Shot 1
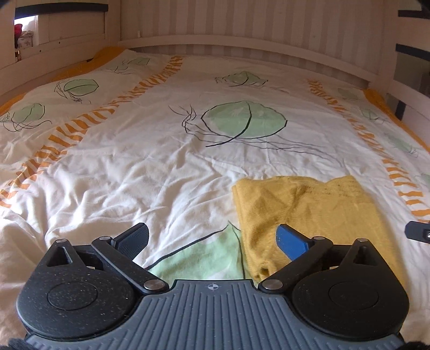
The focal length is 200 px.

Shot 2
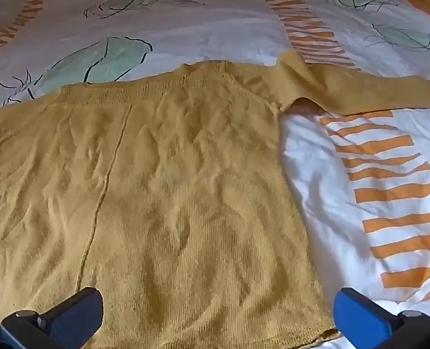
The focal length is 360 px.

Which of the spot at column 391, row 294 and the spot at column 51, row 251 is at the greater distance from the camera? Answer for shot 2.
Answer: The spot at column 51, row 251.
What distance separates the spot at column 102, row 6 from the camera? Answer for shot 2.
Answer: 102.9 cm.
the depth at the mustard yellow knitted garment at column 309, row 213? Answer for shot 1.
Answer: 23.0 cm.
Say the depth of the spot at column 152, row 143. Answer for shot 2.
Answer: 42.1 cm.
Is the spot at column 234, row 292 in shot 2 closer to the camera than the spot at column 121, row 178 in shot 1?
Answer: Yes.
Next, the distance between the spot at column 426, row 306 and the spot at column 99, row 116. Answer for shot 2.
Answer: 46.2 cm.
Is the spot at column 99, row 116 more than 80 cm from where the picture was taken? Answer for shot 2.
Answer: No.
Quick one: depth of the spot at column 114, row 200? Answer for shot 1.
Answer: 26.3 cm.
